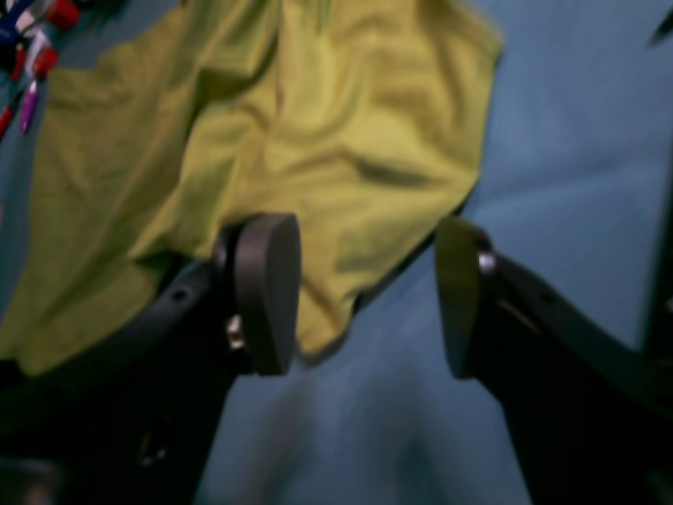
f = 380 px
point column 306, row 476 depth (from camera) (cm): 20.8
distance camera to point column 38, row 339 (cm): 41.9
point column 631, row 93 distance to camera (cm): 15.8
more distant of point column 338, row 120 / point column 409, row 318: point column 338, row 120
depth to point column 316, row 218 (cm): 21.1
